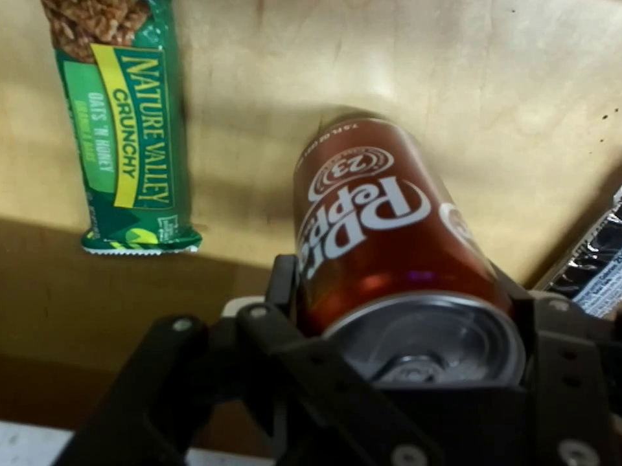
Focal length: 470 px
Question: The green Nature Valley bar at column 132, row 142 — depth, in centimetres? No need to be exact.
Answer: That's 18 cm.

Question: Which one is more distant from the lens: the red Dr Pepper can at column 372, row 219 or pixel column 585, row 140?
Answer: It would be pixel column 585, row 140.

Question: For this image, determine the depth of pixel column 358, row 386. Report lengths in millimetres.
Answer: Pixel column 358, row 386 sits about 85 mm away.

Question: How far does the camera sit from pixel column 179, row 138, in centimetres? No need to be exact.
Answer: 19 cm.

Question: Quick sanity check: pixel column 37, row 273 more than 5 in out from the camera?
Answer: Yep.

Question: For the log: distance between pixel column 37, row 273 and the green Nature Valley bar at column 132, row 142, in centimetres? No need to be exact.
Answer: 12 cm

